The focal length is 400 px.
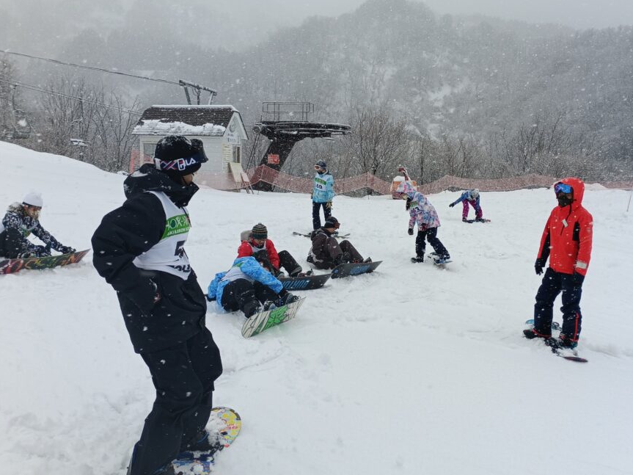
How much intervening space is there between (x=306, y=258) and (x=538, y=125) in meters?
42.6

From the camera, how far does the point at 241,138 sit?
27319 millimetres

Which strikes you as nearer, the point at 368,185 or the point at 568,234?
the point at 568,234

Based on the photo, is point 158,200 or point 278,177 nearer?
point 158,200

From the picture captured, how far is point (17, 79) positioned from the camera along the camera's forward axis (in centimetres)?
4194

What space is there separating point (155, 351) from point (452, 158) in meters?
39.4

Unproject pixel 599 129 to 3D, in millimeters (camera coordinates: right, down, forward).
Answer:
(53578, -20445, 75580)

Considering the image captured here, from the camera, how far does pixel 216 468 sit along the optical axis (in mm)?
2560

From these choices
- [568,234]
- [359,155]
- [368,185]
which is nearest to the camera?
[568,234]

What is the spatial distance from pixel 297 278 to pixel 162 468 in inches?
163

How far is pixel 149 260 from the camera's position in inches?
86.4

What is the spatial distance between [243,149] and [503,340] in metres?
46.1

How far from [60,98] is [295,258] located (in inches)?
1624

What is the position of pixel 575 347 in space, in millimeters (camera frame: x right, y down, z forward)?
(2944, 1248, 4568)

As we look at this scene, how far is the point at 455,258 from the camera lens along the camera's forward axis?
29.4 feet

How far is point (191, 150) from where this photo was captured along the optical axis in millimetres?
2264

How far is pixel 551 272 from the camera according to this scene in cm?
463

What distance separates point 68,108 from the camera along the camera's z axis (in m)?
41.9

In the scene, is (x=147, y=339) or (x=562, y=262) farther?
(x=562, y=262)

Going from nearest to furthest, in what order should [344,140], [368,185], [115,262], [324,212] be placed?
[115,262] → [324,212] → [368,185] → [344,140]

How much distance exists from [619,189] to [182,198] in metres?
23.2

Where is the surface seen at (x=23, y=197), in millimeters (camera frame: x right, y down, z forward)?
(-7352, -1016, 10064)

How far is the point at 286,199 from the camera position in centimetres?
1828
